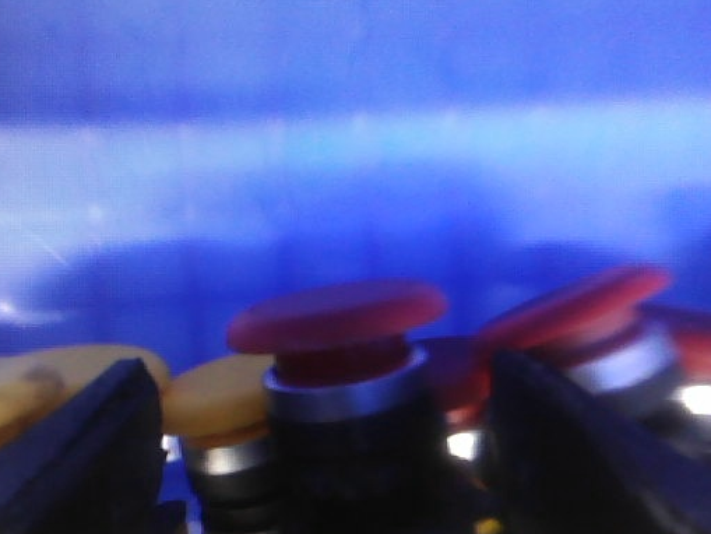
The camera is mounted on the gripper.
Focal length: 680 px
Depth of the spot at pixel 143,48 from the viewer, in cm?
15.5 cm
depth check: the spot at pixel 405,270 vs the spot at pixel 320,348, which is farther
The spot at pixel 405,270
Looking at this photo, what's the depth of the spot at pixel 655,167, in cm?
17.2 cm
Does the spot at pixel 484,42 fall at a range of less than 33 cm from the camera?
Yes
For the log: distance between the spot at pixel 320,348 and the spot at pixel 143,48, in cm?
9.0 cm
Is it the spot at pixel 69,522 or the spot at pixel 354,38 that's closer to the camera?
The spot at pixel 69,522
